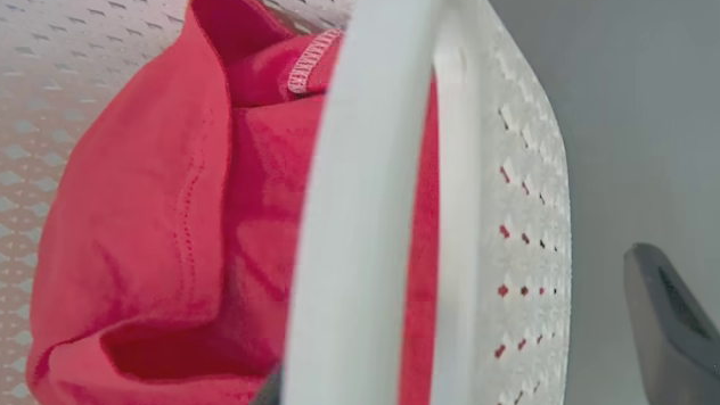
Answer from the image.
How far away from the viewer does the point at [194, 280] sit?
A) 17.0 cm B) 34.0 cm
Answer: A)
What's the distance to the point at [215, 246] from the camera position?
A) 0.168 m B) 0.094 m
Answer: A)
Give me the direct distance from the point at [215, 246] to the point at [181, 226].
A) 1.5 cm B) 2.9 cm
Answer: A)
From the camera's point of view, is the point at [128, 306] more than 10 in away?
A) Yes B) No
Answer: B)
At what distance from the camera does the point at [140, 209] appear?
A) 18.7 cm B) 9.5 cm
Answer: A)
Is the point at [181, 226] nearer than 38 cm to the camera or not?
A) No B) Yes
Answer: B)
